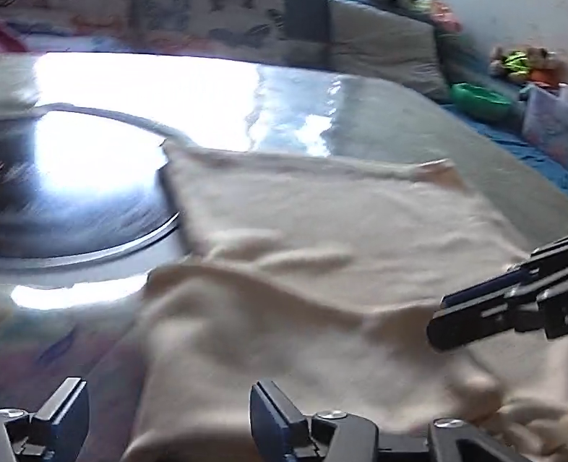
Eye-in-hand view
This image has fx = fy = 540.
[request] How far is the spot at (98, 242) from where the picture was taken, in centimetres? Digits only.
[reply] 29.8
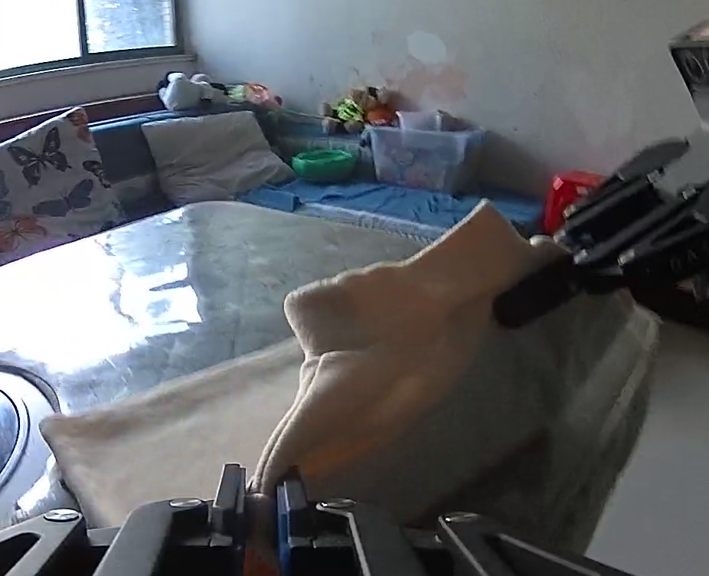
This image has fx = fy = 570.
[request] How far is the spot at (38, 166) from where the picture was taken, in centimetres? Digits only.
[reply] 178.1
